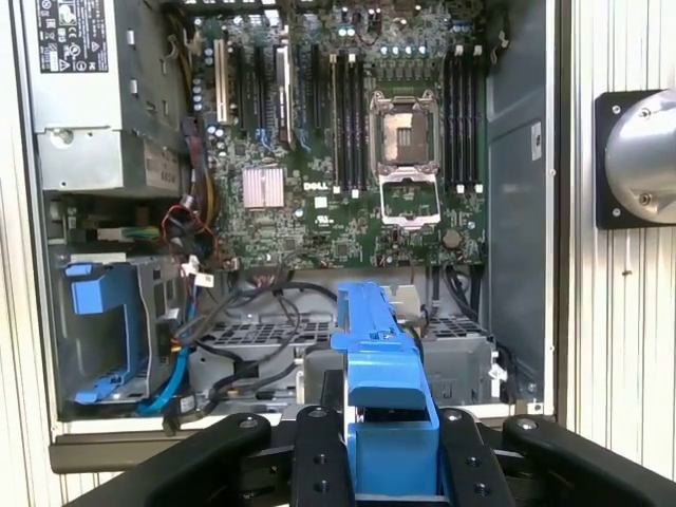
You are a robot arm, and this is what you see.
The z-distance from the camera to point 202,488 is nine centimetres.
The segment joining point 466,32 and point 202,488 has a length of fifty-one centimetres.
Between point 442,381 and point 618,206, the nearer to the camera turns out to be point 442,381.
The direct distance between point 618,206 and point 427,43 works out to thirty centimetres.
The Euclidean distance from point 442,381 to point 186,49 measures forty-four centimetres.
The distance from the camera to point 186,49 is forty-four centimetres.
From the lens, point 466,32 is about forty-six centimetres away.
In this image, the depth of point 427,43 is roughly forty-six centimetres.
